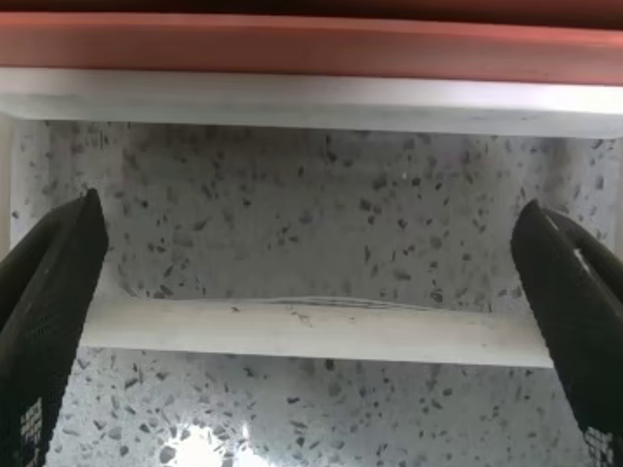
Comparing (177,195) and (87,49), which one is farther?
(177,195)

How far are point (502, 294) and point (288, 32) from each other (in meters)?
0.108

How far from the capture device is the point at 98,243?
0.391ft

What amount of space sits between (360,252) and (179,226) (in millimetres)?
50

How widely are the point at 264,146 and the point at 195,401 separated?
0.073 meters

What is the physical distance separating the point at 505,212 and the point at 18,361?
127mm

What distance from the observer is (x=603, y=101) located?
0.104 meters

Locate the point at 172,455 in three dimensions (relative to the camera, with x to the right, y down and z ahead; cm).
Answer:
(-3.9, 6.2, 15.4)

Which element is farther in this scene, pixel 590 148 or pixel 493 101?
pixel 590 148

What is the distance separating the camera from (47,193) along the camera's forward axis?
150 millimetres

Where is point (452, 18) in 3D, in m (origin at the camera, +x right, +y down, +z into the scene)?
(0.021, -0.033, 0.089)

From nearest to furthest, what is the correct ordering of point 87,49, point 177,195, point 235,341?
point 87,49
point 235,341
point 177,195

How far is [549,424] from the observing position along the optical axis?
161 mm

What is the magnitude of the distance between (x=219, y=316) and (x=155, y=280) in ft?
0.122

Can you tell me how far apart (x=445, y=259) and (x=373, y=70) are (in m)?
0.076

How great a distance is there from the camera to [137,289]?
0.501ft

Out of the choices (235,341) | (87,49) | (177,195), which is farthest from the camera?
(177,195)

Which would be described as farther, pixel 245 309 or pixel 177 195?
pixel 177 195

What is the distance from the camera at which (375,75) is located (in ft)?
0.327

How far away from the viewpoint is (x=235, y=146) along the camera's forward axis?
0.503 ft

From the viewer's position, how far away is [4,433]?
0.242ft

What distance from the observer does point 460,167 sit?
0.158 meters

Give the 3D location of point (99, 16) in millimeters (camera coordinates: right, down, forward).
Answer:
(-28, -29, 74)
